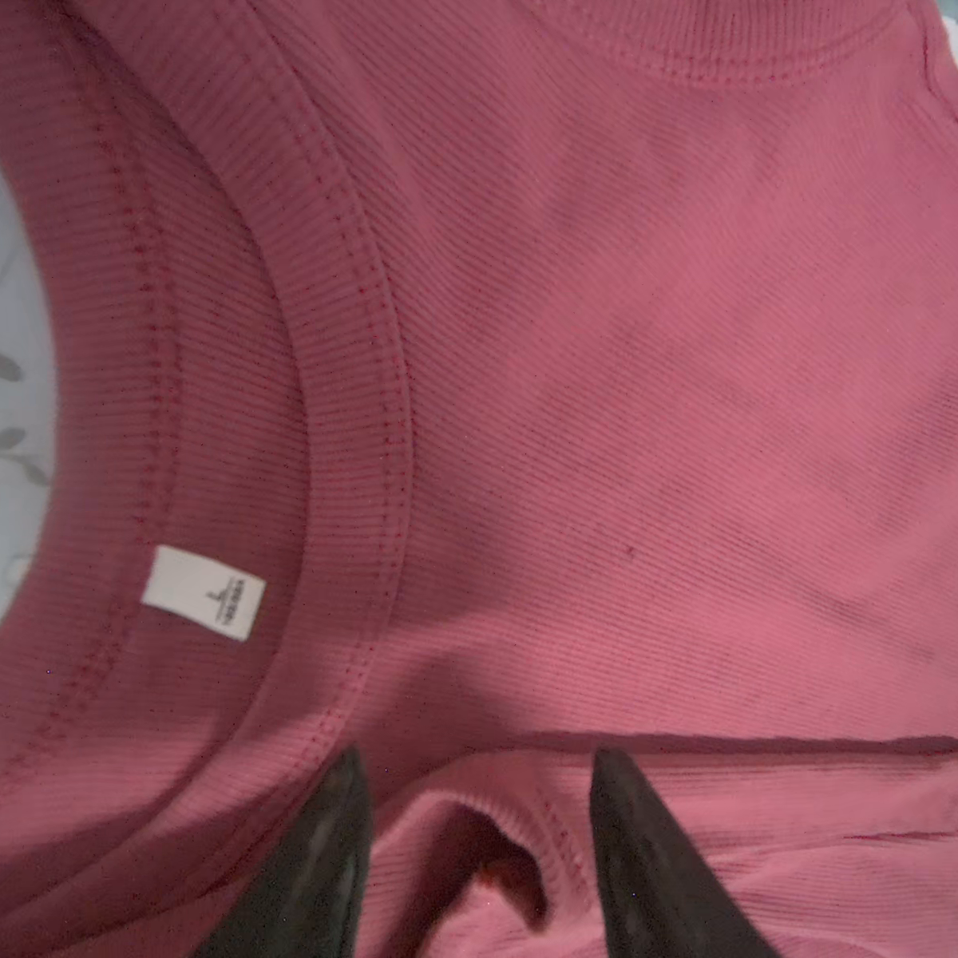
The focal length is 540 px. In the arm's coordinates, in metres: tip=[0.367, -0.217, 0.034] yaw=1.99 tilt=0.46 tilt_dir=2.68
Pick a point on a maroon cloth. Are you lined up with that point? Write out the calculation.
Maroon cloth: at (599, 334)
Where the gripper would land: (465, 712)
Offset right in the image: about 0.030 m
Offset up in the image: about 0.073 m
Image right, in the arm's axes = (cos(yaw), sin(yaw)) = (cos(1.99), sin(1.99)) = (-0.407, 0.913)
Image up, in the arm's axes = (-sin(yaw), cos(yaw)) = (-0.913, -0.407)
Move = offset right * image right + offset up * image up = 0.030 * (-0.407, 0.913) + 0.073 * (-0.913, -0.407) = (-0.079, -0.002) m
Goal = tip + move = (0.367, -0.217) + (-0.079, -0.002) = (0.288, -0.219) m
Distance to move = sqrt((-0.079)^2 + (-0.002)^2) = 0.079 m
Lined up (within 0.02 m)? 0.079 >= 0.02, so no
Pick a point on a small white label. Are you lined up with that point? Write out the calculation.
Small white label: at (194, 587)
Where the gripper would land: (465, 712)
Offset right in the image: about -0.048 m
Offset up in the image: about 0.033 m
Image right, in the arm's axes = (cos(yaw), sin(yaw)) = (cos(1.99), sin(1.99)) = (-0.407, 0.913)
Image up, in the arm's axes = (-sin(yaw), cos(yaw)) = (-0.913, -0.407)
Move = offset right * image right + offset up * image up = -0.048 * (-0.407, 0.913) + 0.033 * (-0.913, -0.407) = (-0.011, -0.057) m
Goal = tip + move = (0.367, -0.217) + (-0.011, -0.057) = (0.356, -0.274) m
Distance to move = sqrt((-0.011)^2 + (-0.057)^2) = 0.058 m
Lined up (within 0.02 m)? 0.058 >= 0.02, so no
